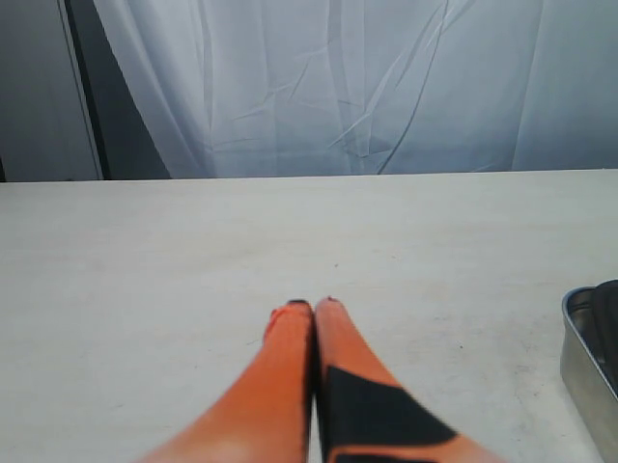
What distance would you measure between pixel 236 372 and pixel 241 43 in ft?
1.63

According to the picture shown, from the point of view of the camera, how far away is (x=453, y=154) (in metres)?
0.79

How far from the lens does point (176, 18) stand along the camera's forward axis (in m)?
0.68

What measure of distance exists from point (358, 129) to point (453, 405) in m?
0.50

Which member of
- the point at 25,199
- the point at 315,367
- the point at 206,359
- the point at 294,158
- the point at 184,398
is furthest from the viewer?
the point at 294,158

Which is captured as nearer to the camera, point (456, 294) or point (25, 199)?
point (456, 294)

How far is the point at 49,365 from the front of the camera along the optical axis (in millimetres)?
379

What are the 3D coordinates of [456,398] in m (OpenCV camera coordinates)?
(0.107, 0.136, 0.346)

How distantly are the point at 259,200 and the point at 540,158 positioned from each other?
19.15 inches

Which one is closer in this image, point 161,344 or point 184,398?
point 184,398

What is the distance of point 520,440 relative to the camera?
1.039ft

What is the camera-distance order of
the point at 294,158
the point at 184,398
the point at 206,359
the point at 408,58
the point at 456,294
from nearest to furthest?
1. the point at 184,398
2. the point at 206,359
3. the point at 456,294
4. the point at 408,58
5. the point at 294,158

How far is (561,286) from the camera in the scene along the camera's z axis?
0.46 m

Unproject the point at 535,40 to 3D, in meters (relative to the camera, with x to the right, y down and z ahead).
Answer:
(0.337, -0.251, 0.711)

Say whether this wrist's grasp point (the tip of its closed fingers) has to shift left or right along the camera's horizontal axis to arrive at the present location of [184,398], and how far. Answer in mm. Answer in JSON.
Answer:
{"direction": "left", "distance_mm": 91}

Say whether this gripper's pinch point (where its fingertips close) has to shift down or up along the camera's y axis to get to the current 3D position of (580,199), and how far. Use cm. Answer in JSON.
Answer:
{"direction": "up", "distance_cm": 4.6}

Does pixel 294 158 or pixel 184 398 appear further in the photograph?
pixel 294 158

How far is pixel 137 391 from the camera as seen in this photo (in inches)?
13.97

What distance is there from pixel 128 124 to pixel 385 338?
2.003 ft

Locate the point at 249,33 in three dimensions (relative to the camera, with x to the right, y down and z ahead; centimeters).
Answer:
(-8.4, -25.6, 69.1)

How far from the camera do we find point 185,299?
0.45 metres

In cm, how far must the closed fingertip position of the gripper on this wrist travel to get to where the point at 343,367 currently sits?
3.6

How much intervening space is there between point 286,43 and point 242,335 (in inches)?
18.08

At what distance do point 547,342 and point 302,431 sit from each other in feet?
1.29

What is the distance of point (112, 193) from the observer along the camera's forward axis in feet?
2.16

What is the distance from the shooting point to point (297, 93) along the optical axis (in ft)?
2.41

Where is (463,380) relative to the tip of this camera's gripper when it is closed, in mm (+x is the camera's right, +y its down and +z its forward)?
(116, 96, 241)
